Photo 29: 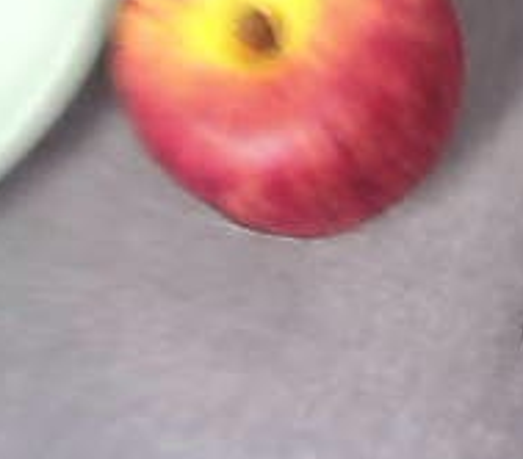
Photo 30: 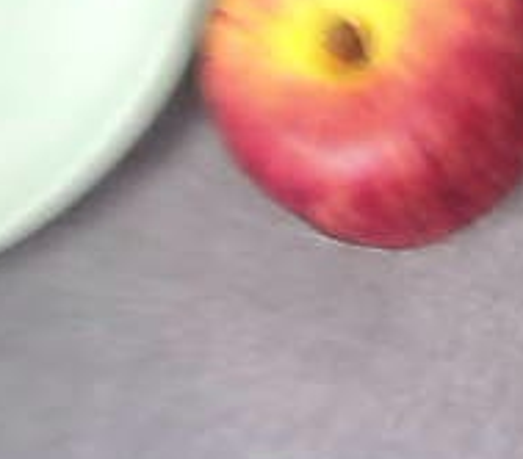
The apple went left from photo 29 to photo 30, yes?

no

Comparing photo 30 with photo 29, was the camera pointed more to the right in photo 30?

no

